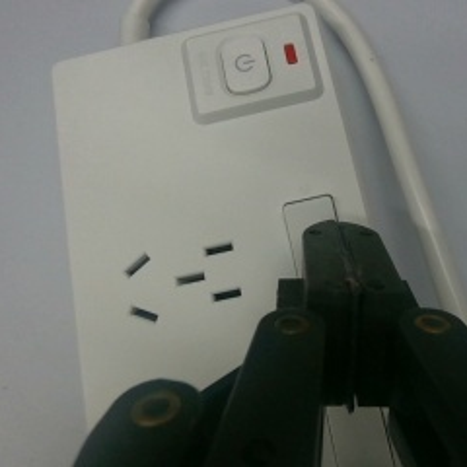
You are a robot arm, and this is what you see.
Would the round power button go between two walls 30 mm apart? Yes.
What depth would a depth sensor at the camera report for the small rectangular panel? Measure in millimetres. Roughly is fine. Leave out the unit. 114
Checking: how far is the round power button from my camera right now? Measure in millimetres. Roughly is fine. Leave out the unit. 122
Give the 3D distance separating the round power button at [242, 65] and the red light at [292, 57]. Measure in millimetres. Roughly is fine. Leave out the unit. 15
